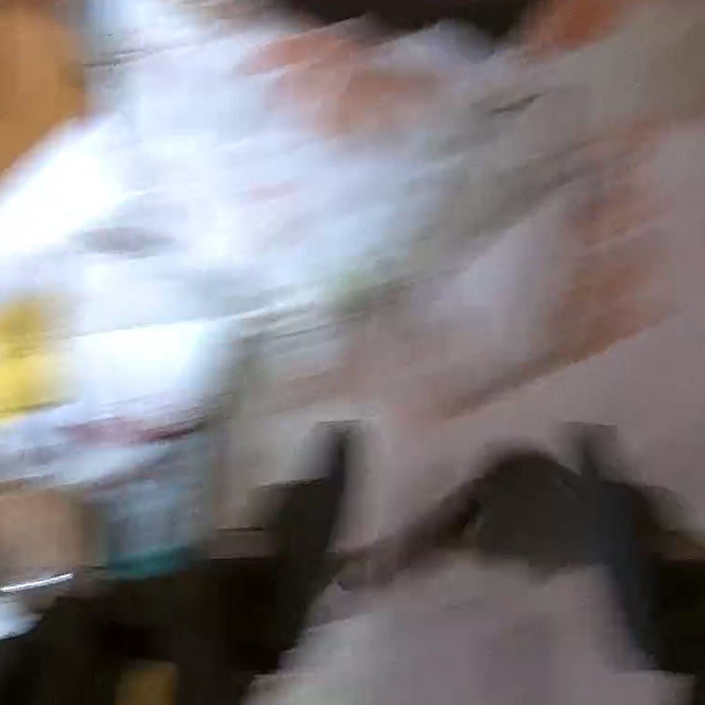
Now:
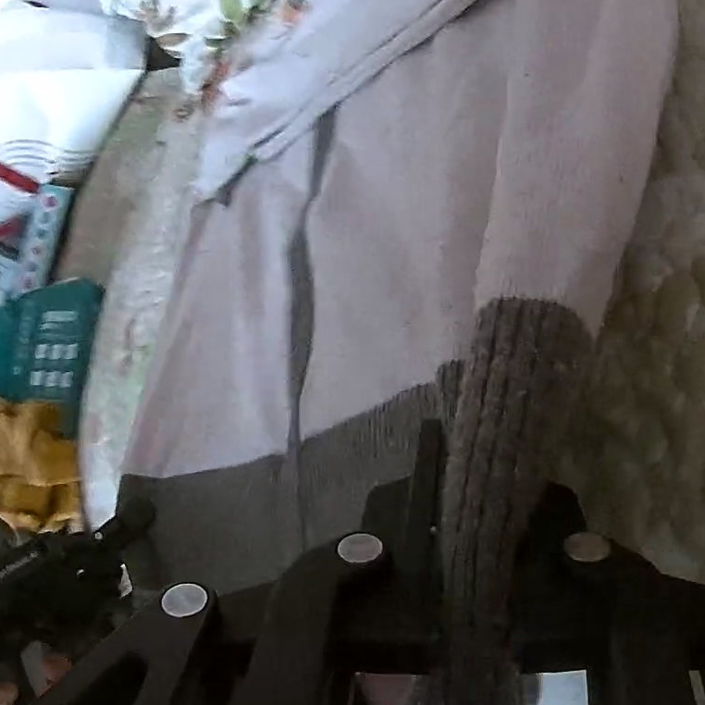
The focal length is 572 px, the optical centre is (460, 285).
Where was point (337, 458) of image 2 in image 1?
out of view
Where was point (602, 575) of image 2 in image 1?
on the gripper
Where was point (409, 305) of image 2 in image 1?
out of view
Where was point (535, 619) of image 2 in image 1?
on the gripper
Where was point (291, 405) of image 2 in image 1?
out of view
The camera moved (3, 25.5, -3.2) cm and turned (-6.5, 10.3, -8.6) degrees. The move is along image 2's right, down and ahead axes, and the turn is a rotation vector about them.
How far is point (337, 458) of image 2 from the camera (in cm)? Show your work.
Same point in image 1: out of view, so can't triangulate
Depth ≈ 20.4 cm
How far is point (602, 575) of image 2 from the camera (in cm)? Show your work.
Same point in image 1: it moves with the camera, so can't triangulate
Depth ≈ 7.5 cm
